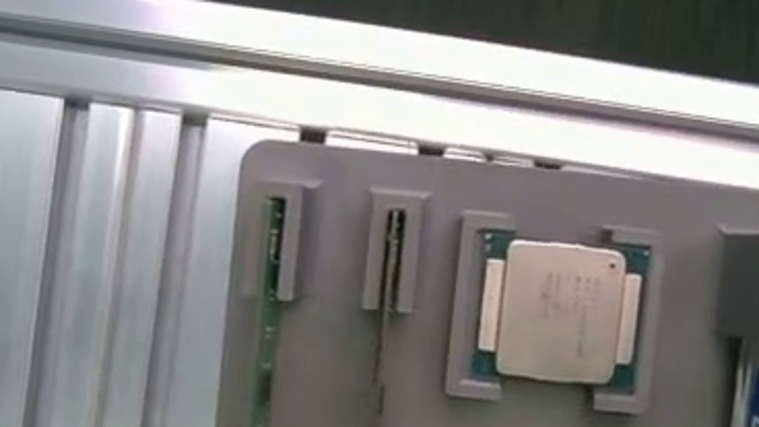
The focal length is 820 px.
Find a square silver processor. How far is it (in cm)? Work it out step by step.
Pixel: (559, 329)
Opposite edges: (553, 379), (568, 244)
Size in the image = √((568 - 553)² + (379 - 244)²) = 136 px
True size ≈ 4.2 cm
Distance = focal length × true size / size in the image = 820 × 4.2 / 136 = 25.3 cm
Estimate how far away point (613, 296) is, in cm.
25.4
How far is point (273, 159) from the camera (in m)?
0.27
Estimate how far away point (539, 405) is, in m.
0.27
